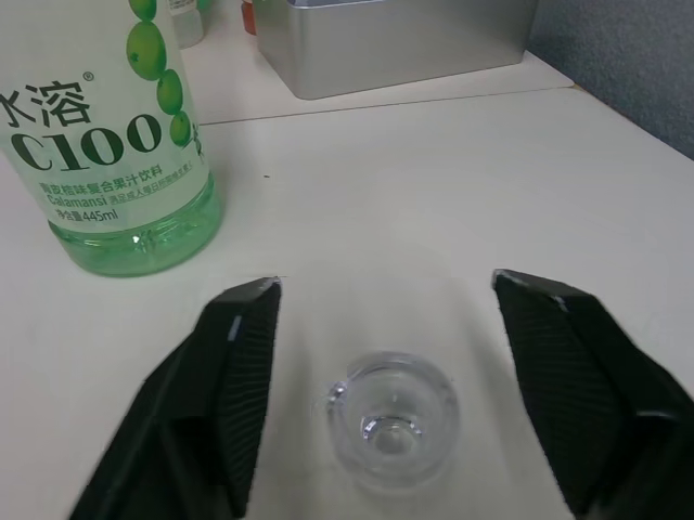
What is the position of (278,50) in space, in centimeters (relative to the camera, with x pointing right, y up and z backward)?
(-4.6, 13.4, -27.8)

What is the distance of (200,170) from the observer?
6.39 inches

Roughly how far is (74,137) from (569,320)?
137mm

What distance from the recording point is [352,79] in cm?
27.6

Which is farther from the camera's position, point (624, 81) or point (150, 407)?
point (624, 81)

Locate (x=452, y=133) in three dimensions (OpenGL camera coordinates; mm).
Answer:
(61, 70, -246)

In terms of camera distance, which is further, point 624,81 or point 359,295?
point 624,81

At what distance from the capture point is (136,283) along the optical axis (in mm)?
158

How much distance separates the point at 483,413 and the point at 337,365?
0.04m

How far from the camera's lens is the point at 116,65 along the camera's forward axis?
11.9 centimetres

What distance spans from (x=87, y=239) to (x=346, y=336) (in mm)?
97

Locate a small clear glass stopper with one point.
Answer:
[392, 416]

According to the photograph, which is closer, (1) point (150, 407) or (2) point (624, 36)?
(1) point (150, 407)

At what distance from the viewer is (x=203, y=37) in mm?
352

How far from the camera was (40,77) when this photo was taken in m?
0.11

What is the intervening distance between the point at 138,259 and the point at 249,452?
107 mm

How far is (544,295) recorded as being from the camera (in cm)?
8.0

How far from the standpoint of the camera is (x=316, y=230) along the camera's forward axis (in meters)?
0.18
